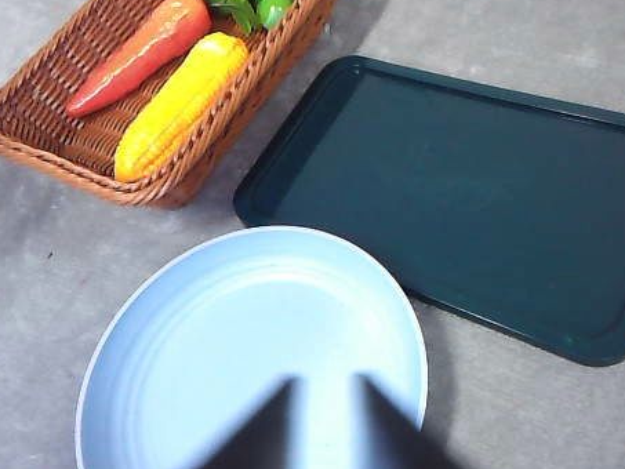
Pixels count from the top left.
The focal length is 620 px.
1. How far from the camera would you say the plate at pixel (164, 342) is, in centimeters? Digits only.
39.2
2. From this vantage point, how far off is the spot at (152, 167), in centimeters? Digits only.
41.8
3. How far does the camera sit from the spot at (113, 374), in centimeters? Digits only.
37.1
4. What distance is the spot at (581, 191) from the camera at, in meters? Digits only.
0.364
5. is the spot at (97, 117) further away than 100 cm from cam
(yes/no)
No.
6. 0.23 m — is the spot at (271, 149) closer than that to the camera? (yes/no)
No.
